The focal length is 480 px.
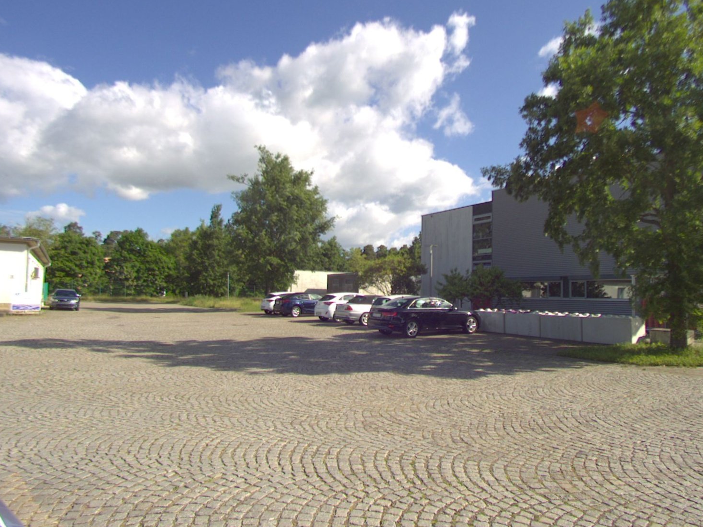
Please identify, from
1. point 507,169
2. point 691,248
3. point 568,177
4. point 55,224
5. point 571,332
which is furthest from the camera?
point 55,224

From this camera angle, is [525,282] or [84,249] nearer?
[525,282]

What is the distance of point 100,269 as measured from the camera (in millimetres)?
74713

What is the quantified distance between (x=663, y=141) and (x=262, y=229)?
98.4ft

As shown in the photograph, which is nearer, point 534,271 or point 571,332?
point 571,332

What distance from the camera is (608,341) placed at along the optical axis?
14.4 meters

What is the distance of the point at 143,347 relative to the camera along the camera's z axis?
15348 mm

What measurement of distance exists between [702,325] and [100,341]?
59.0 feet

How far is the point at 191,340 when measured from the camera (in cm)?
1764

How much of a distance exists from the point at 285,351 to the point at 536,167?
27.7ft

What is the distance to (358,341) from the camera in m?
16.8

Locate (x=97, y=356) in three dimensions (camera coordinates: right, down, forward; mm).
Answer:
(-6609, 2372, 12692)

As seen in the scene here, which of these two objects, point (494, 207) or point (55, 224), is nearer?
point (494, 207)

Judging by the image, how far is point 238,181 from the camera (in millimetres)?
55785

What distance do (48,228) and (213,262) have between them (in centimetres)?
2617

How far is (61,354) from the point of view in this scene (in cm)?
1286

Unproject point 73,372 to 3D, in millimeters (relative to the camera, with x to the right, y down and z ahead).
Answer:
(-5560, 2135, 9763)

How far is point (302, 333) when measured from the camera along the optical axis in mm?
20168

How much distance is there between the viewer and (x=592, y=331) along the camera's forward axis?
48.9 feet

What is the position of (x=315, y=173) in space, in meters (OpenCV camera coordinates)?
(-2.87, -7.04, 38.66)

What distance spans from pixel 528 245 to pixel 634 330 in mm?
17489

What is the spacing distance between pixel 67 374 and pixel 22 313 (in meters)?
21.1

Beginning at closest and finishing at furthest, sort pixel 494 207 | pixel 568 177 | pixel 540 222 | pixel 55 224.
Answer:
1. pixel 568 177
2. pixel 540 222
3. pixel 494 207
4. pixel 55 224
